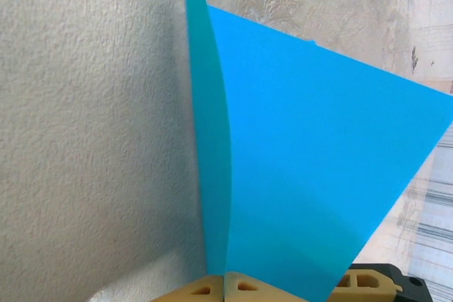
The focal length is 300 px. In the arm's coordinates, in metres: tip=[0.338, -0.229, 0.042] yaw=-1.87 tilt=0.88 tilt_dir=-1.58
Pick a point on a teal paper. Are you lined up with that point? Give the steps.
Teal paper: at (286, 201)
Going straight down, the gripper lands at: (170, 259)
Gap right in the image ≈ 0.031 m
Gap up in the image ≈ 0.021 m
Image right, in the arm's axes = (cos(yaw), sin(yaw)) = (cos(-1.87), sin(-1.87)) = (-0.295, -0.956)
Image up, in the arm's axes = (-sin(yaw), cos(yaw)) = (0.956, -0.295)
Move = gap right × image right + gap up × image up = 0.031 × (-0.295, -0.956) + 0.021 × (0.956, -0.295) = (0.011, -0.036) m
Target = tip + move = (0.338, -0.229) + (0.011, -0.036) = (0.349, -0.265) m
Distance to move = √(0.011² + (-0.036)²) = 0.038 m
Lined up (within 0.02 m)? 0.038 ≥ 0.02, so no
